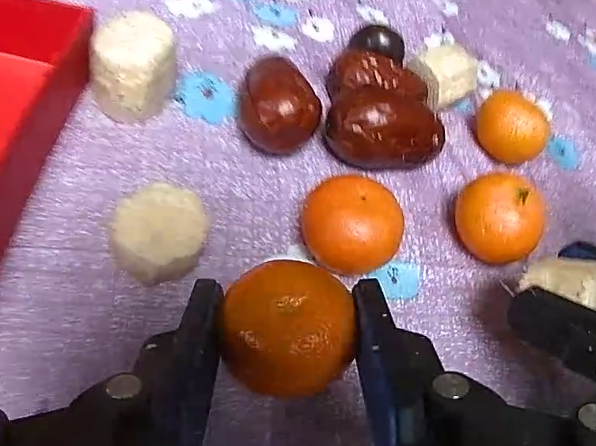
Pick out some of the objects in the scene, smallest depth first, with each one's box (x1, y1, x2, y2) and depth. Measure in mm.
brown red date: [324, 87, 445, 169], 178 mm
dark round fruit: [347, 25, 405, 65], 221 mm

